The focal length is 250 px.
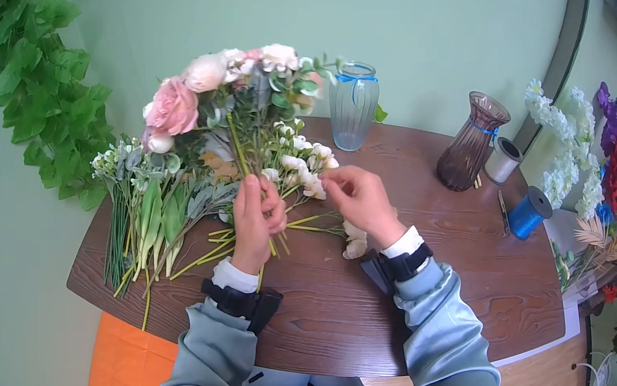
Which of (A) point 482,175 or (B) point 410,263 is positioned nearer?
(B) point 410,263

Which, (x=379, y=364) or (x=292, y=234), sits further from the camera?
(x=292, y=234)

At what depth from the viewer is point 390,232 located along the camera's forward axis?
0.297 metres

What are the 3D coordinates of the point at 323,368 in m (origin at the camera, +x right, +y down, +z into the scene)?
(0.023, 0.256, 0.294)

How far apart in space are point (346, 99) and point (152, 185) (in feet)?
1.345

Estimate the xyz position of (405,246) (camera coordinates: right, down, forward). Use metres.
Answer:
(0.123, 0.067, 0.290)

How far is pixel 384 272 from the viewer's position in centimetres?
32.3

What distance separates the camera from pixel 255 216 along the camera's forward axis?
0.292 meters

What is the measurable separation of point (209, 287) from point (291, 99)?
0.259 m

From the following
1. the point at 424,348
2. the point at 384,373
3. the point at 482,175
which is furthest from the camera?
the point at 482,175

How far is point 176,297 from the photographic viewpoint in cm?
35.0

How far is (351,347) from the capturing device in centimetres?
31.2

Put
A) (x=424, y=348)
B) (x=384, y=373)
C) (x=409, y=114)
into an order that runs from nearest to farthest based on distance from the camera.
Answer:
(x=424, y=348) < (x=384, y=373) < (x=409, y=114)

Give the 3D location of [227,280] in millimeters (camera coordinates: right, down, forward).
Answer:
(-102, 109, 286)

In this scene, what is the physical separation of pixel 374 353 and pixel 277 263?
0.715 ft

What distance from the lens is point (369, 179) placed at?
31.3 cm

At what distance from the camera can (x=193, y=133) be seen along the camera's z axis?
0.243 meters

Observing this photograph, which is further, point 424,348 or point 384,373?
point 384,373

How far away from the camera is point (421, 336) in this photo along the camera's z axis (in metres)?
0.260

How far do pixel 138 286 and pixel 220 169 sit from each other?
27.6 centimetres

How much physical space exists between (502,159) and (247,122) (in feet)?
2.029

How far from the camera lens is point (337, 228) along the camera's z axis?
1.411ft

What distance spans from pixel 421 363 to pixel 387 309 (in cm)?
10.6
